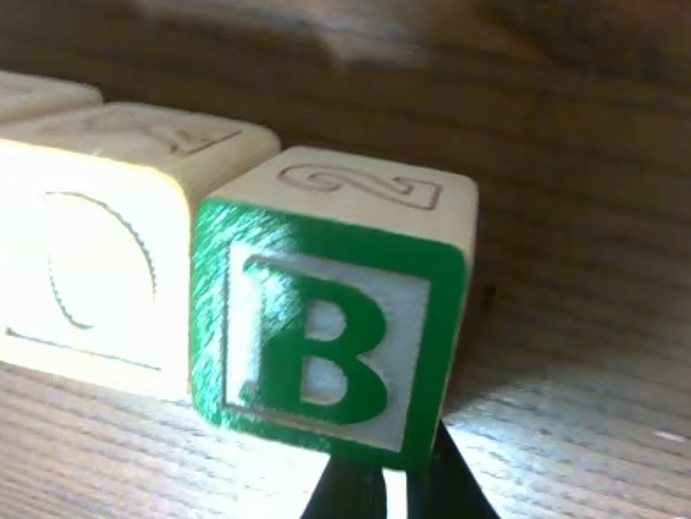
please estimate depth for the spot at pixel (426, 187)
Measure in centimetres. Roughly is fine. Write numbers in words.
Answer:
Seven centimetres
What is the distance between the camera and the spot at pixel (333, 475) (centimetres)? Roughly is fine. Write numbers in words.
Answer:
Seven centimetres
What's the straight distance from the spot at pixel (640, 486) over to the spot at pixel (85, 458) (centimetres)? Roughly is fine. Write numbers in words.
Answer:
Eleven centimetres
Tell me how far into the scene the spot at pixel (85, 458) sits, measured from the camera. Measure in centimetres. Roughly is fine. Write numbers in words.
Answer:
Thirteen centimetres
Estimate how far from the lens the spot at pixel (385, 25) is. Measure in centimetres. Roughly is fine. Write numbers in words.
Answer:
Eight centimetres
